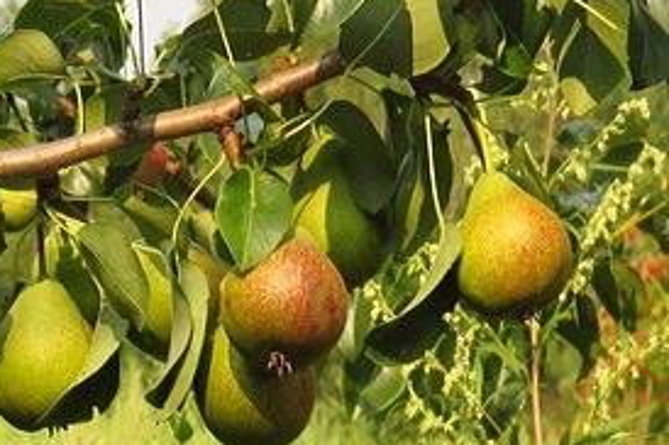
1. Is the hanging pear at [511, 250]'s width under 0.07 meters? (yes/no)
yes
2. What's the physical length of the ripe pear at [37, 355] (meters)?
0.08 meters
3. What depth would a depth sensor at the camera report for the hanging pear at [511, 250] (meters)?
1.53 meters
